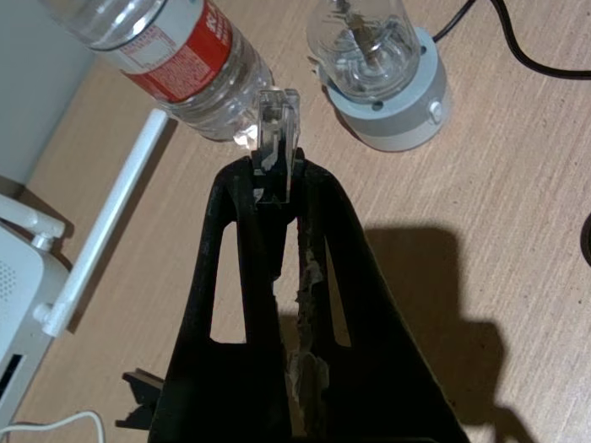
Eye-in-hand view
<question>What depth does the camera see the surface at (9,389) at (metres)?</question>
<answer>~0.372 m</answer>
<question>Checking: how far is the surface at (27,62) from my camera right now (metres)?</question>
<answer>~0.411 m</answer>
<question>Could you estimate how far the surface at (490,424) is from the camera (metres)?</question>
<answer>~0.263 m</answer>
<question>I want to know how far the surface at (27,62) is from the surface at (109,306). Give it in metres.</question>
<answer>~0.207 m</answer>
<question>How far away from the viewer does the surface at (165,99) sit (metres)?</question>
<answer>~0.316 m</answer>
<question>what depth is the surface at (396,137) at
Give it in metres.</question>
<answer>~0.304 m</answer>
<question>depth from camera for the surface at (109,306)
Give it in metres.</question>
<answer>~0.382 m</answer>
